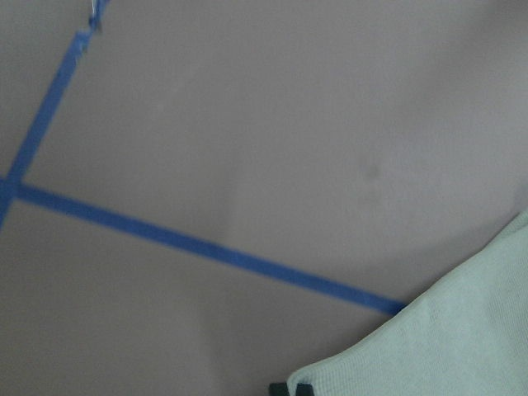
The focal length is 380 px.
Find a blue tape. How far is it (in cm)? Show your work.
Position in the image: (34, 195)
Opposite edges: (17, 190), (400, 309)
Size in the image = √((400 - 17)² + (309 - 190)²) = 401 px
Actual size ≈ 25.3 cm
Distance from the camera = focal length × actual size / size in the image = 380 × 25.3 / 401 = 24.0 cm
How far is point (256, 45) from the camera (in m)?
0.292
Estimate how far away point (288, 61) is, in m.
0.294
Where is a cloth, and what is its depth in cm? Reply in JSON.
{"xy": [457, 341], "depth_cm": 25.6}
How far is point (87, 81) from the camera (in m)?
0.257
